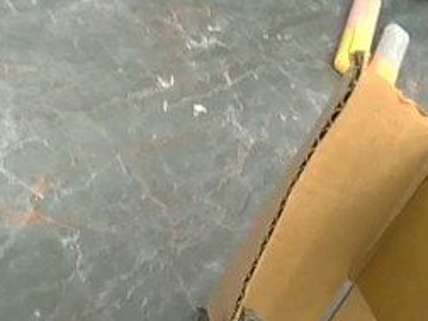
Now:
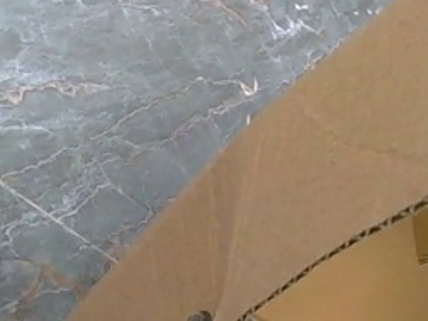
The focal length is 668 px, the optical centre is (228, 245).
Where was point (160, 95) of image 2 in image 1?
[84, 79]
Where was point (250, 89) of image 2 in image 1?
[167, 82]
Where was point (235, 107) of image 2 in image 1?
[152, 94]
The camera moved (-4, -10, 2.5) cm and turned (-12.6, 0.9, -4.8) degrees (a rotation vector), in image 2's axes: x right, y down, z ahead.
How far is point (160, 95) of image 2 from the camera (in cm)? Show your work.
Same point in image 1: (84, 79)
Lens distortion: small
Without the rotation = (84, 79) rotated by (12.6, -0.9, 4.8) degrees = (82, -103)
Parallax in y = -103 - 95 = -198 px
Pixels from centre = -103 - 245 = -348 px
Depth = (focal length × move down - pixels from centre × move ahead) / parallax = (668 × (-10) - (-348) × 2.5) / (-198) = (-6680 - (-870)) / (-198) = -5810 / (-198) = 29.3 cm
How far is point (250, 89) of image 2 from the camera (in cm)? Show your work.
Same point in image 1: (167, 82)
Lens distortion: small
Without the rotation = (167, 82) rotated by (12.6, -0.9, 4.8) degrees = (172, -91)
Parallax in y = -91 - 89 = -180 px
Pixels from centre = -91 - 245 = -336 px
Depth = (focal length × move down - pixels from centre × move ahead) / parallax = (668 × (-10) - (-336) × 2.5) / (-180) = (-6680 - (-840)) / (-180) = -5840 / (-180) = 32.4 cm
